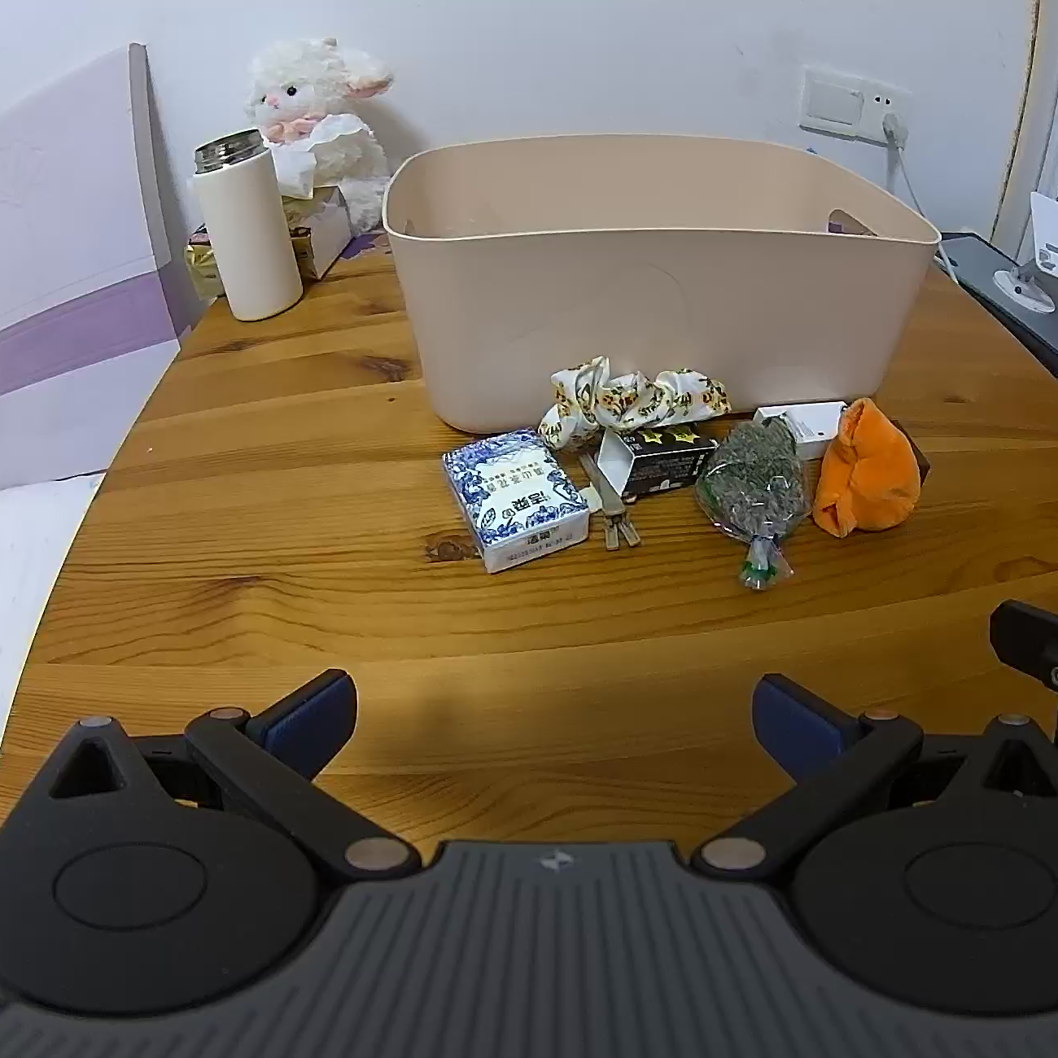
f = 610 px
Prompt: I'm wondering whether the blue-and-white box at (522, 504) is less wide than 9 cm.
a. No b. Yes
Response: b

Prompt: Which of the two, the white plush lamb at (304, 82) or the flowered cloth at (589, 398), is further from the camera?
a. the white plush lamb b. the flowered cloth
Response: a

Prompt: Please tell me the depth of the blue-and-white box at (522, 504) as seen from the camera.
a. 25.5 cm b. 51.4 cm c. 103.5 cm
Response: a

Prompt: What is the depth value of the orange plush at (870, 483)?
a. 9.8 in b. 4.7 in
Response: a

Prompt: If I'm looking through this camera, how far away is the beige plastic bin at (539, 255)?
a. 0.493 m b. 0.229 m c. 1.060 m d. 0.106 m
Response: b

